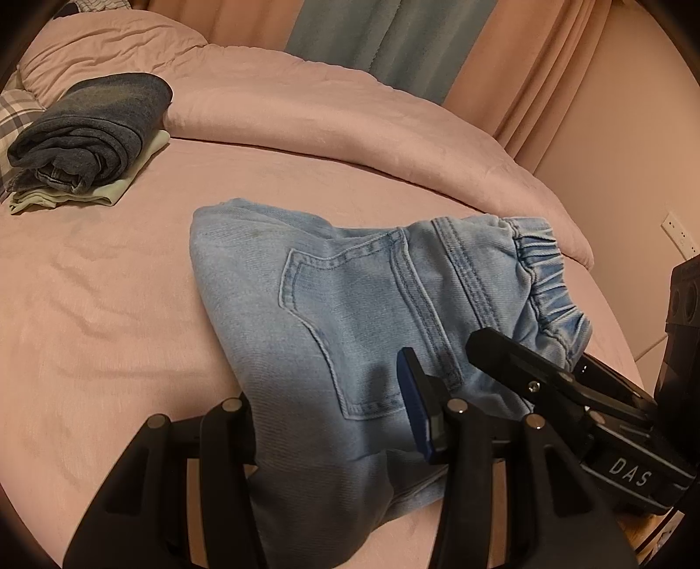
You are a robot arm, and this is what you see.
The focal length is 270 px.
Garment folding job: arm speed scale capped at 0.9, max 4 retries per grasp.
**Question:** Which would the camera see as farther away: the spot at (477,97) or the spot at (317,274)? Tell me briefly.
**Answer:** My answer is the spot at (477,97).

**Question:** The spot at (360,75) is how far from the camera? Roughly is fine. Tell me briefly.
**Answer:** Depth: 76 cm.

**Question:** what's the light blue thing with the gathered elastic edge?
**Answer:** It's a pair of light blue denim pants with an elastic waistband.

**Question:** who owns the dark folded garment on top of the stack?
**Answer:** Can't tell from the photo.

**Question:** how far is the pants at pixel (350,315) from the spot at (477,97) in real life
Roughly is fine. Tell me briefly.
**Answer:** That's roughly 136 cm.

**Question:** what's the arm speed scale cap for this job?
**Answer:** The arm speed scale is capped at 0.9.

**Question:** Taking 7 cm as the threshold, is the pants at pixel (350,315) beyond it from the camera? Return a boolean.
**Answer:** True

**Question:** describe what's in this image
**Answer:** A black gripper is at a pair of light blue denim pants on a pink-covered bed, with a small stack of folded clothes behind and striped curtains in the background.

